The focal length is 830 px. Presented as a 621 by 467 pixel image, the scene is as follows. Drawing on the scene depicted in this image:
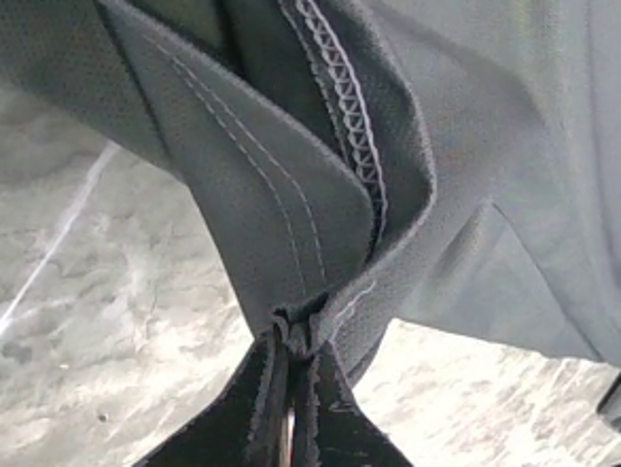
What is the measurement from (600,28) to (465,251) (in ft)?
0.252

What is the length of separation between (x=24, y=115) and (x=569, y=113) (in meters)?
0.158

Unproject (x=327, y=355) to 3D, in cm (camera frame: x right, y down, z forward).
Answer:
(0.3, 1.9, 13.2)

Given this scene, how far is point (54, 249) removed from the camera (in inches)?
7.26

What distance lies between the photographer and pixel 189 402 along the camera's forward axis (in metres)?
0.242

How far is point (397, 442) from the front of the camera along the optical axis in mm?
331

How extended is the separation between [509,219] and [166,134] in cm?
13.3

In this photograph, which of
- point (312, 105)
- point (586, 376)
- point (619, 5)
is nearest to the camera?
point (312, 105)

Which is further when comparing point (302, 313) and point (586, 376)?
point (586, 376)

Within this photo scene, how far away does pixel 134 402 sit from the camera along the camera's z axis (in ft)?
0.753

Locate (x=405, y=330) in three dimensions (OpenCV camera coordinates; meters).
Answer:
(0.033, 0.033, 0.283)

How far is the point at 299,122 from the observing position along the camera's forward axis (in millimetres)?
166

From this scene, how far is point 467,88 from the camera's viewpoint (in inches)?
8.80

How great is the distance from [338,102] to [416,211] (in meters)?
0.027

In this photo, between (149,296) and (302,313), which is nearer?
(302,313)

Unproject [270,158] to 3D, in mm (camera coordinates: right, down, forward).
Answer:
(-8, -15, 164)

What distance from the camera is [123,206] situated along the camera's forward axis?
0.615 feet

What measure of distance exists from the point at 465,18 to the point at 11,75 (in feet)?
0.367

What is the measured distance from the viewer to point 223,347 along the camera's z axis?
0.236m

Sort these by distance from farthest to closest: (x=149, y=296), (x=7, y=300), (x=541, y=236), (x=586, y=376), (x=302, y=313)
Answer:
(x=586, y=376) → (x=541, y=236) → (x=149, y=296) → (x=7, y=300) → (x=302, y=313)

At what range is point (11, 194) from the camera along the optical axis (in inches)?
6.71

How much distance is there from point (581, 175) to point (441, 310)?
6.4cm

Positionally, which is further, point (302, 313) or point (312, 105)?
point (312, 105)
